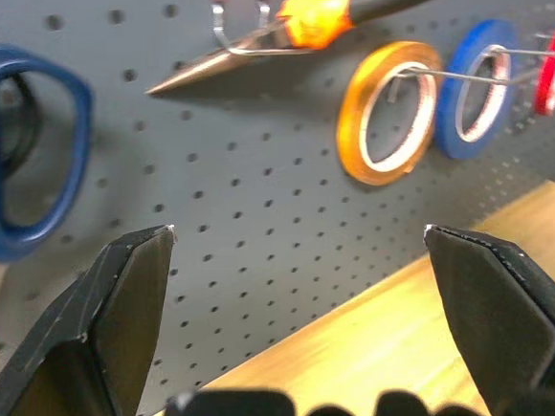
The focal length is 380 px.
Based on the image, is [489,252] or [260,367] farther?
[260,367]

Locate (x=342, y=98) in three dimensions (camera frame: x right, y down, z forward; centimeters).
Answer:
(4.3, -7.3, 25.2)

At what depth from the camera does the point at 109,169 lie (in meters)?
0.184

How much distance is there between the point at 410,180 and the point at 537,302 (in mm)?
288

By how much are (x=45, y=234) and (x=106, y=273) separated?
8.4 cm

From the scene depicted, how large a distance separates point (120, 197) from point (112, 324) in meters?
0.140

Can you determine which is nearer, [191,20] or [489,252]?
[489,252]

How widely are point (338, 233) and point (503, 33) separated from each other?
0.216 meters

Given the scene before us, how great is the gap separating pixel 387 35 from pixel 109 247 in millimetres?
235

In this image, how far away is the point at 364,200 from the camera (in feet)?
1.048

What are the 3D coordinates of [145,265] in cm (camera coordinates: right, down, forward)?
(-2.9, 1.3, 8.3)

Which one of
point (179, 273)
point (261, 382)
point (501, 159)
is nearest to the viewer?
point (179, 273)

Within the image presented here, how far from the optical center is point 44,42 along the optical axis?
149 millimetres

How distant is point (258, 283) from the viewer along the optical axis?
293 millimetres

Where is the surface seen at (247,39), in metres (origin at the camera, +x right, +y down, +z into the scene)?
(-0.014, -0.079, 0.176)

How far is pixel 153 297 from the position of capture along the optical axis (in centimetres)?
8.8

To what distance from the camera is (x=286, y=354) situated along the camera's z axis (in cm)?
34.1

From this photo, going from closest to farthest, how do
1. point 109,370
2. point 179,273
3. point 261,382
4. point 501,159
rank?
point 109,370 < point 179,273 < point 261,382 < point 501,159

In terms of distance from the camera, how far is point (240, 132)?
0.718 ft

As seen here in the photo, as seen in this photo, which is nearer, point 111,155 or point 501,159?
point 111,155

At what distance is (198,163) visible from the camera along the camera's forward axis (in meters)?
0.213

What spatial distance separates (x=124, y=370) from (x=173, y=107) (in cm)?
14.5

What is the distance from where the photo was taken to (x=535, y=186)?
21.03 inches
